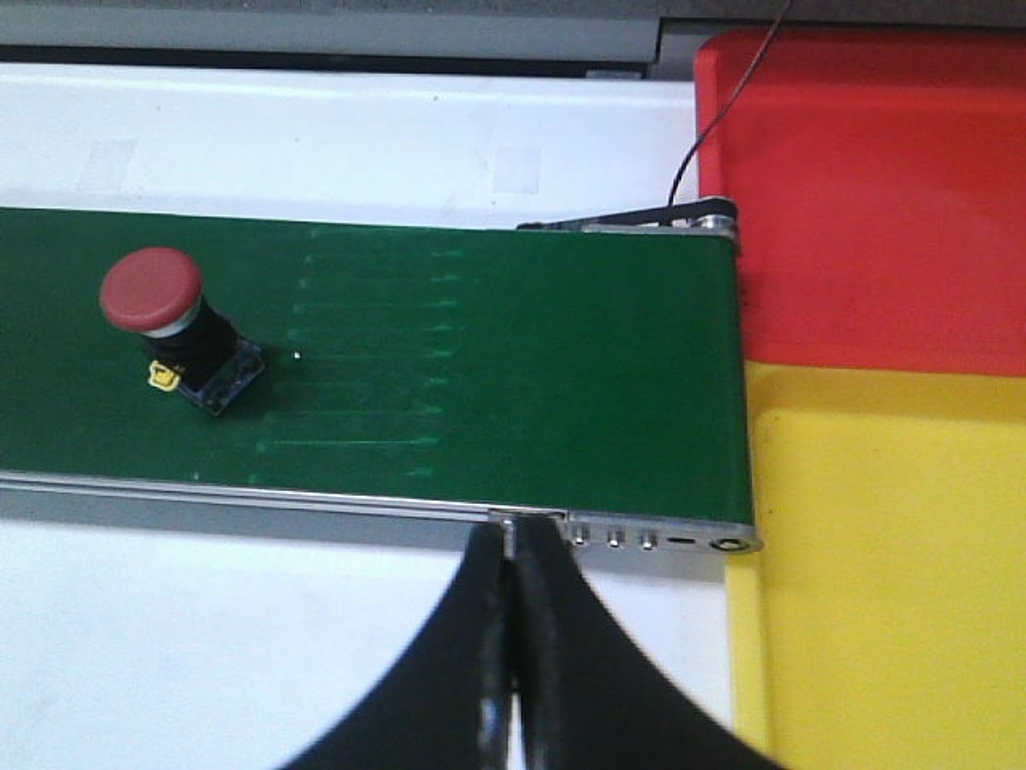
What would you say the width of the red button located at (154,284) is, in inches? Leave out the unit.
1.4
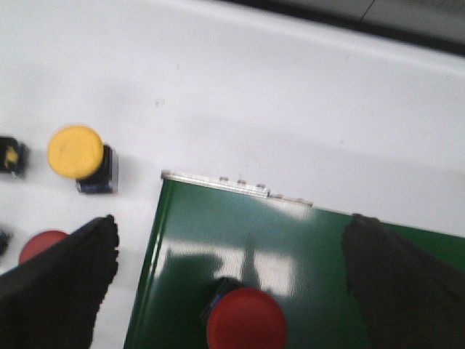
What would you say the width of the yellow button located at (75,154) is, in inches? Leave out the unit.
1.4
